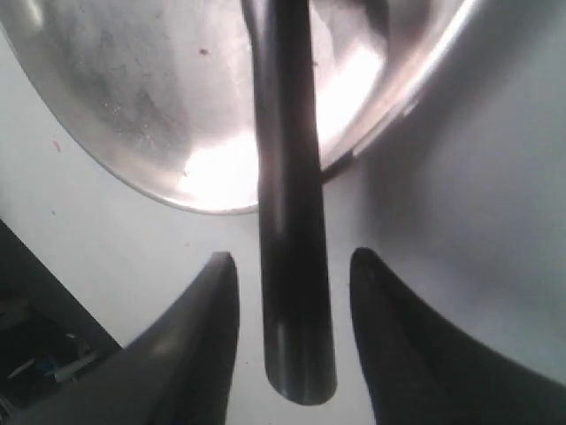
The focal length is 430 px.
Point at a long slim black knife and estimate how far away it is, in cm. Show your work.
Location: (292, 221)
Endpoints: (258, 204), (322, 199)
Apparent size = √((322 - 258)² + (204 - 199)²) = 64 px
True size ≈ 1.7 cm
Distance = focal length · true size / apparent size = 430 · 1.7 / 64 = 11.4 cm
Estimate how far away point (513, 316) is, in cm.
11.4
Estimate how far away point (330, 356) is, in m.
0.111
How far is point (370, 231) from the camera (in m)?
0.136
